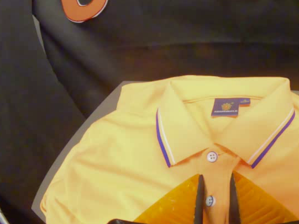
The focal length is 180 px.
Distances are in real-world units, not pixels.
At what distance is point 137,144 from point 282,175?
15.7cm

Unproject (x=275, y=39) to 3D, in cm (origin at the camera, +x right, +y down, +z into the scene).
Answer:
(36.2, -26.7, 41.6)

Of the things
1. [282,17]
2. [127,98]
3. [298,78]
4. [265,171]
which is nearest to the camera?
[265,171]

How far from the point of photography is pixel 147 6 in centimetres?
51.3

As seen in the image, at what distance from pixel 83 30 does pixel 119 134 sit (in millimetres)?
678

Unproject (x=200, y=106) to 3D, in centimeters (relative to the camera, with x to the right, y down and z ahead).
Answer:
(6.6, -0.9, 22.7)

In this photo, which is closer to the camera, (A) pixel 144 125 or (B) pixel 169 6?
(A) pixel 144 125

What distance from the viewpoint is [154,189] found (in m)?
0.153

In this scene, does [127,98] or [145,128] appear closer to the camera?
[145,128]

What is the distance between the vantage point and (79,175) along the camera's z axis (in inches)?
7.40

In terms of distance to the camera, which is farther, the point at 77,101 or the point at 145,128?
the point at 77,101

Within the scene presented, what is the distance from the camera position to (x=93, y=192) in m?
0.166

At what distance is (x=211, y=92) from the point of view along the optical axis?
234 mm

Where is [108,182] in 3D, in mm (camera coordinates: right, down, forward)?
(-48, 79, 172)

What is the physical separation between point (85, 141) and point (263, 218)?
228mm

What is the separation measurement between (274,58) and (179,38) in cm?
32.9

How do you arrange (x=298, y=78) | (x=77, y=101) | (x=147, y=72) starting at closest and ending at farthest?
(x=298, y=78), (x=147, y=72), (x=77, y=101)

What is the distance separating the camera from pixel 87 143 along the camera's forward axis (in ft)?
0.775

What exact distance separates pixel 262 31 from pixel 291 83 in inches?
10.34

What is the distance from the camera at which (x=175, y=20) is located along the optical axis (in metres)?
0.516

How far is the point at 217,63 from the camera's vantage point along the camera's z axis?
575 millimetres

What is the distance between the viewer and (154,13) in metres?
0.521

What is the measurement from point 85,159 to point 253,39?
560 millimetres
